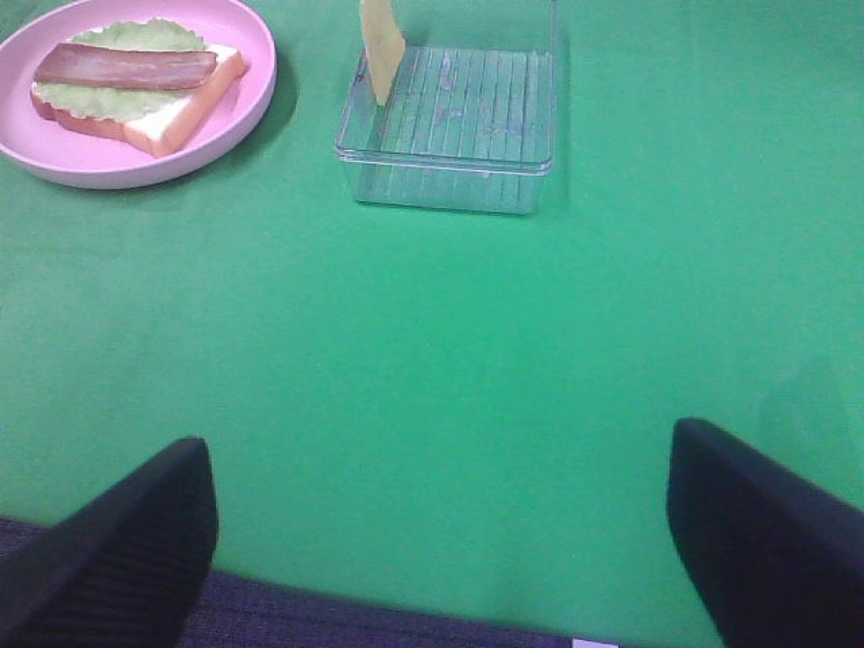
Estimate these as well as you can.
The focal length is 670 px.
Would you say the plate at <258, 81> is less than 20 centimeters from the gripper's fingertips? No.
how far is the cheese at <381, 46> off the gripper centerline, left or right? 2.8 centimeters left.
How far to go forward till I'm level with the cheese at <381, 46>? Approximately 42.0 centimeters.
